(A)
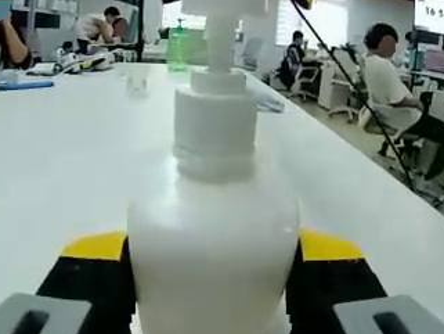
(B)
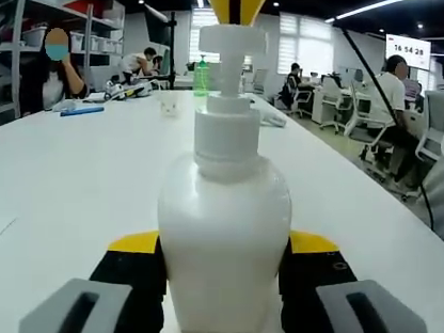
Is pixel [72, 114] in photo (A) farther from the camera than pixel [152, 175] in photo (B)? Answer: Yes
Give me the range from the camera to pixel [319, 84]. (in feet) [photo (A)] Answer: 14.9 feet
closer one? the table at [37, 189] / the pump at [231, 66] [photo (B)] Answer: The pump
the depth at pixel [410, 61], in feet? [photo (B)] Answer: 5.6 feet
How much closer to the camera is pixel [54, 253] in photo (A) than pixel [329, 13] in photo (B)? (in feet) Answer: 14.2 feet
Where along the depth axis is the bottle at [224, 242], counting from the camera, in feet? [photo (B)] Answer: 0.3 feet
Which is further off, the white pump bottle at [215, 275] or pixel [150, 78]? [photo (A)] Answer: Pixel [150, 78]
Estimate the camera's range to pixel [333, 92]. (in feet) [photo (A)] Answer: 13.0 feet
